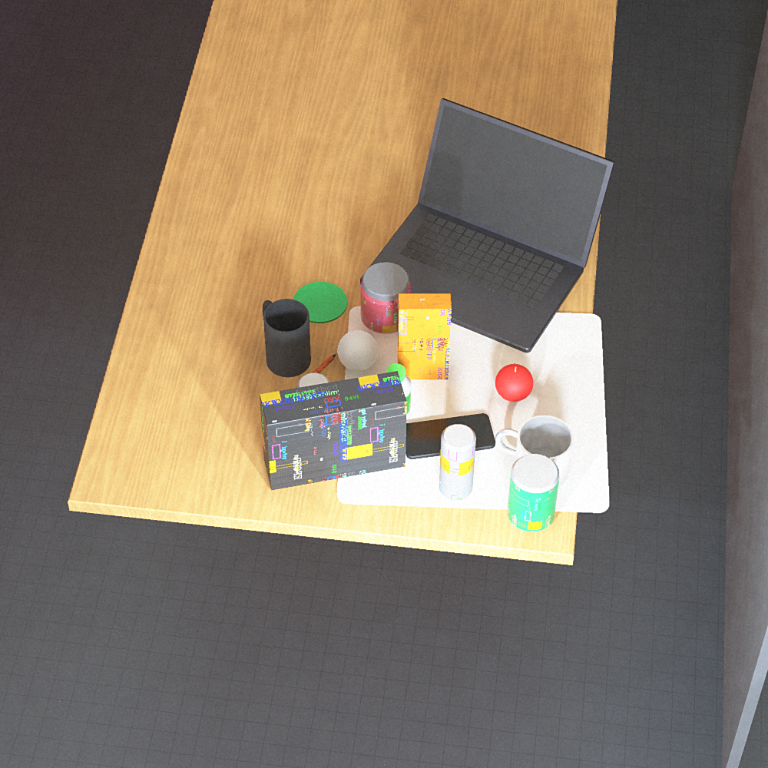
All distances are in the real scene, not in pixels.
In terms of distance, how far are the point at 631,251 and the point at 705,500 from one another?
68.5 cm

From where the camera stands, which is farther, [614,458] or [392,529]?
[614,458]

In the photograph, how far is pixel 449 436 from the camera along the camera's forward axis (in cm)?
290.8

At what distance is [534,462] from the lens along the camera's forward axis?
114.45 inches

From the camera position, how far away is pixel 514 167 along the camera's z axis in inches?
129.57

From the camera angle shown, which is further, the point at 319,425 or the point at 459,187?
the point at 459,187

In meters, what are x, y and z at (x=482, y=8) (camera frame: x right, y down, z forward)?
(0.194, -0.739, 3.770)

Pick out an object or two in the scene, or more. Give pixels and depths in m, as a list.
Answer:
- mug (542,441): 3.050 m
- jar (382,296): 3.147 m

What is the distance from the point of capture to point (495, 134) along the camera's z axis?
129.27 inches

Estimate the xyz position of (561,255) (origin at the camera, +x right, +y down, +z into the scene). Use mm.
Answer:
(307, -223, 3314)

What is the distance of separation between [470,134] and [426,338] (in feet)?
1.421

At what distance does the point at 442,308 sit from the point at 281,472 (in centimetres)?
36.3

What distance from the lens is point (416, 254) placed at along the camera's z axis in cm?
331.9

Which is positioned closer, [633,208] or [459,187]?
[459,187]

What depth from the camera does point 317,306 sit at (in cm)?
325.6

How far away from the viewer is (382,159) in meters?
3.494

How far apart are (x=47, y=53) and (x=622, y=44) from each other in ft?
4.580

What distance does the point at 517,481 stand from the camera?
288.5cm
